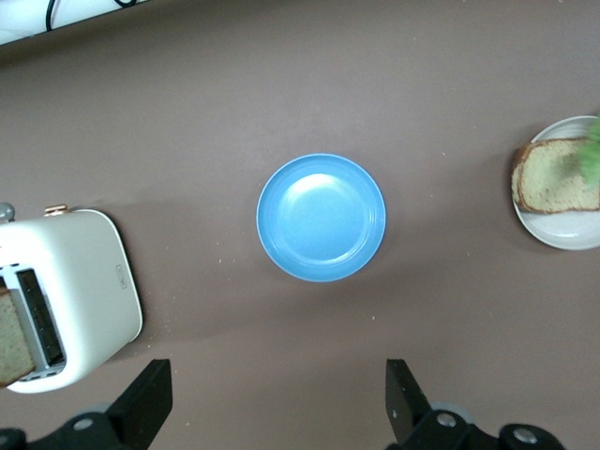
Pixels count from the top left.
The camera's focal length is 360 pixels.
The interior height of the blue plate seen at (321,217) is 0.6 inches.
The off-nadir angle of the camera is 7°.
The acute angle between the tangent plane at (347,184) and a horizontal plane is 9°.
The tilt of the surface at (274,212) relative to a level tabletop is 15°.
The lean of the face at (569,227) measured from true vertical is 81°.
